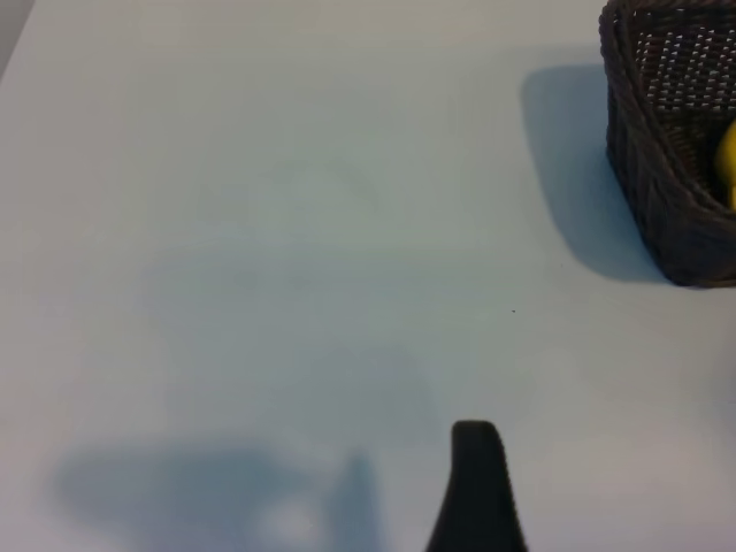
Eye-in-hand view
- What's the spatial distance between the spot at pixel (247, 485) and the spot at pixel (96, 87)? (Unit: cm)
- ~27.8 cm.
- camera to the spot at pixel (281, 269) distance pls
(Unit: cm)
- ~32.0 cm.
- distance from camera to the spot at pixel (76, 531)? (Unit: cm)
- ~24.5 cm.
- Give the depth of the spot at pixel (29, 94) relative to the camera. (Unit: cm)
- ~38.4 cm.
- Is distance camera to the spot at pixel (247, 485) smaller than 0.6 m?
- Yes.
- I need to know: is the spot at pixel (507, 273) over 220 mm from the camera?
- Yes.
